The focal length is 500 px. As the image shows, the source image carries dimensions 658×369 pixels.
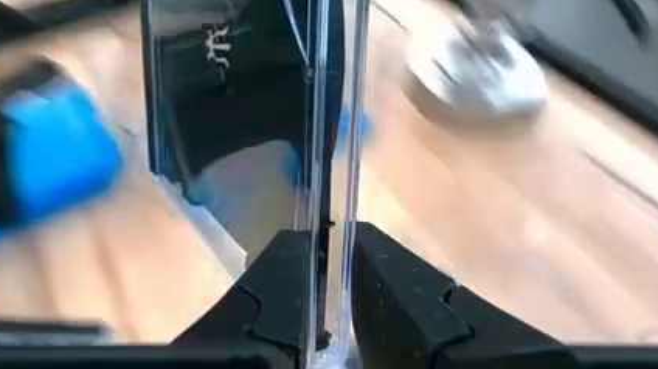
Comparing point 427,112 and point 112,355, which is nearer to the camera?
point 112,355

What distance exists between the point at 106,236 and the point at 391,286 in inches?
15.85

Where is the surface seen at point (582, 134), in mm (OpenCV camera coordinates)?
(248, -51, 520)

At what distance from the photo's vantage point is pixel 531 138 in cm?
51.4

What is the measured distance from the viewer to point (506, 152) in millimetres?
502

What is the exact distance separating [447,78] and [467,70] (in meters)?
0.021

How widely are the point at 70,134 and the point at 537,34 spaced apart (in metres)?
0.562

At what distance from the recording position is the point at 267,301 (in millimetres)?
70

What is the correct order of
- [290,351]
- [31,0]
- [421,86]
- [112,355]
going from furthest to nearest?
[31,0]
[421,86]
[290,351]
[112,355]

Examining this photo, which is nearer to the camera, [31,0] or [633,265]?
[633,265]

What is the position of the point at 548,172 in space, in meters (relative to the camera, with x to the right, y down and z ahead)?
(0.200, -0.012, 0.483)

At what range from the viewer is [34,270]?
39.9 cm

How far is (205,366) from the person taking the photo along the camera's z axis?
3.6 cm

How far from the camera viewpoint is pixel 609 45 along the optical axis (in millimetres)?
636

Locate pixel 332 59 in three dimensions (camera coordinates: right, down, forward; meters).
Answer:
(0.001, -0.029, 0.117)

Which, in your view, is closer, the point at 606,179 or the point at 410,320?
the point at 410,320

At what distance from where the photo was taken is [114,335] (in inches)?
14.44

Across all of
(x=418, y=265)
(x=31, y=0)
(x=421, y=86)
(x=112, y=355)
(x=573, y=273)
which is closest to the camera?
(x=112, y=355)

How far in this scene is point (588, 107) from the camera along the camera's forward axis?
548mm

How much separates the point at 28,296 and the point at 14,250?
50 millimetres

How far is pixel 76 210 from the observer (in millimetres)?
439

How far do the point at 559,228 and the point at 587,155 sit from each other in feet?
0.335

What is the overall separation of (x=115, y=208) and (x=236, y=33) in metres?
0.362
